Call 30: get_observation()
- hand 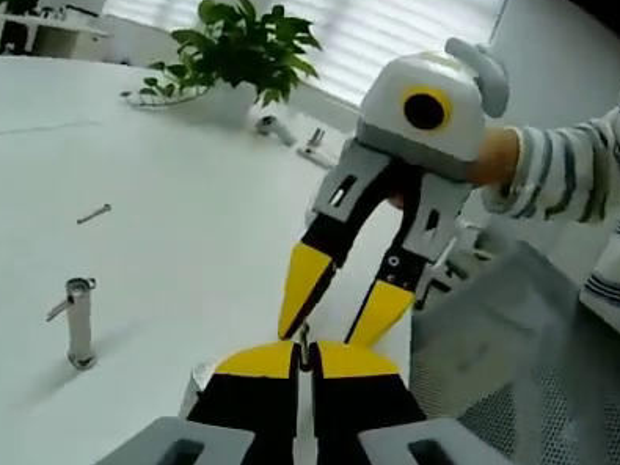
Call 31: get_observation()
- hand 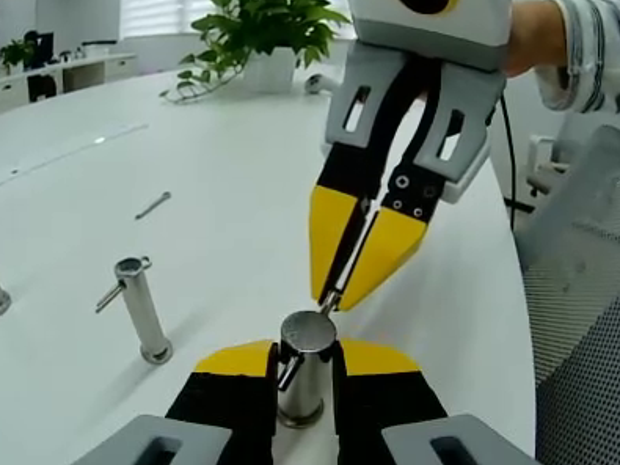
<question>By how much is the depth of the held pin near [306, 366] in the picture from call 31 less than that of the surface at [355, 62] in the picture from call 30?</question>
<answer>2.107 m</answer>
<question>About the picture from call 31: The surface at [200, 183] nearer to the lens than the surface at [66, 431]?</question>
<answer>no</answer>
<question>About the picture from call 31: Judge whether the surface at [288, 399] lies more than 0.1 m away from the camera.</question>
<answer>yes</answer>
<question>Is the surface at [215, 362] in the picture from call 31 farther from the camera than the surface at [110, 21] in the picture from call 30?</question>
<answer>no</answer>
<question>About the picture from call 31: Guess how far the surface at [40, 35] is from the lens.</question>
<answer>2.089 m</answer>
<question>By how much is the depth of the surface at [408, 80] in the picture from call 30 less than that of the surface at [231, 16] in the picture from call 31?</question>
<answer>0.550 m</answer>
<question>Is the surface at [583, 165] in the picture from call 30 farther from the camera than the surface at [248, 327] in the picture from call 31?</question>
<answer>yes</answer>
